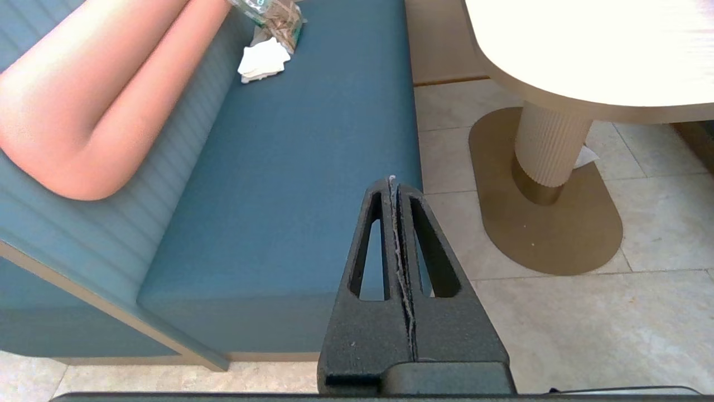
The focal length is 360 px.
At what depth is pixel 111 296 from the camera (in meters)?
0.683

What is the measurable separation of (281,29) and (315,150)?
49.6 cm

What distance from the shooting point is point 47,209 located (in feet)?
1.871

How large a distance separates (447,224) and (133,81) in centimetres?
89.4

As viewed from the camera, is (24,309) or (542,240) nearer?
(24,309)

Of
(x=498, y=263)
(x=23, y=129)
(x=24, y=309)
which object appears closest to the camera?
(x=23, y=129)

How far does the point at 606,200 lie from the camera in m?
1.098

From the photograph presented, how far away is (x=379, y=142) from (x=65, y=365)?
1.200m

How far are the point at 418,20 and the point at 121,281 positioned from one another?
1.318 m

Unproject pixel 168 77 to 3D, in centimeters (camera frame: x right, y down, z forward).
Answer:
(-37.8, -26.0, 73.4)

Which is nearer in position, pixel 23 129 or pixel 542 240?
pixel 23 129

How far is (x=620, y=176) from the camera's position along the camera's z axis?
1.144 meters

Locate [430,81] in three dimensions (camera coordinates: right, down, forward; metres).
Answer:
(0.336, -0.555, 1.615)

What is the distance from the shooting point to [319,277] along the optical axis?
63.9 cm

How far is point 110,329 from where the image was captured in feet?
2.639

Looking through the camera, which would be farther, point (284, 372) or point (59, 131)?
point (284, 372)

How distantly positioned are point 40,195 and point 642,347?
4.125ft

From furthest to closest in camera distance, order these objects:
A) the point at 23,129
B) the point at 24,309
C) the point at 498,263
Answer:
the point at 498,263
the point at 24,309
the point at 23,129

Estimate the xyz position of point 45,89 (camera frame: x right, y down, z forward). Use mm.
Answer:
(-430, -163, 505)

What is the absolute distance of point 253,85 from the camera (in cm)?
104.1

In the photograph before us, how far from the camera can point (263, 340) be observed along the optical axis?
0.854m

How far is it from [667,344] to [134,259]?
120.8 centimetres

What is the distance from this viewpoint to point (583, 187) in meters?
1.134
